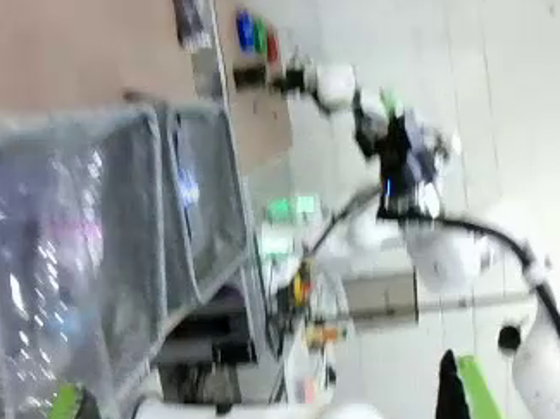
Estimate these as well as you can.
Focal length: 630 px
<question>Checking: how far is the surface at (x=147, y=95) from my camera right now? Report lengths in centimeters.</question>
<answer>Roughly 81.8 centimeters</answer>
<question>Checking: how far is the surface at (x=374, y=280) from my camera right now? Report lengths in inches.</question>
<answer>Roughly 110.1 inches</answer>
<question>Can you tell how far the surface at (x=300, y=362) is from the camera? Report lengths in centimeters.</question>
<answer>Roughly 230.2 centimeters</answer>
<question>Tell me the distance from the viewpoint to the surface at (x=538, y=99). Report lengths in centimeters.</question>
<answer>Roughly 308.3 centimeters</answer>
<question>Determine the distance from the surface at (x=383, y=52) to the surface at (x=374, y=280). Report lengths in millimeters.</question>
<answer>Roughly 1221 millimeters</answer>
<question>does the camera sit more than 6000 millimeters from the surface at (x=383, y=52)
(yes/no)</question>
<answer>No</answer>
